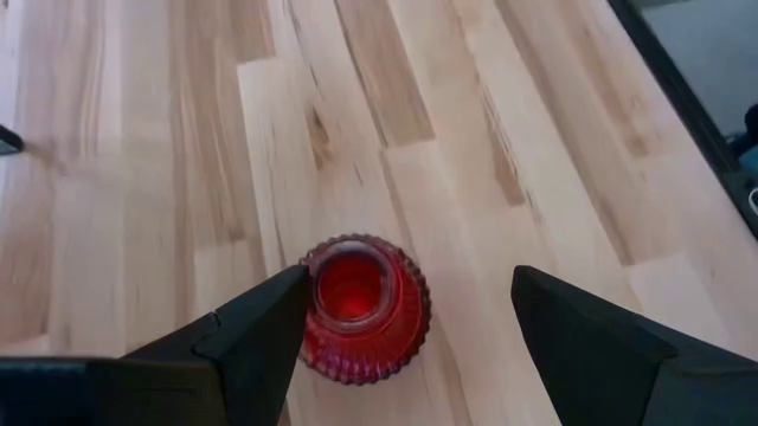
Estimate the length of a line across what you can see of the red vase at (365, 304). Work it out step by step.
Physical span ≈ 5.5 cm
Endpoints: (364, 383), (366, 236)
Span in the image = √((366 - 364)² + (383 - 236)²) = 147 px
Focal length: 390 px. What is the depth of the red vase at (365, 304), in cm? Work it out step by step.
Depth = focal length × physical span / span in the image = 390 × 5.5 / 147 = 14.6 cm
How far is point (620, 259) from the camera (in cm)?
24.9
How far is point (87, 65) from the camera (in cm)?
29.8
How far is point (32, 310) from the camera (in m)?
0.232
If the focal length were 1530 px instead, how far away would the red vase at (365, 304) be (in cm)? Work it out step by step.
Depth = focal length × physical span / span in the image = 1530 × 5.5 / 147 = 57.2 cm
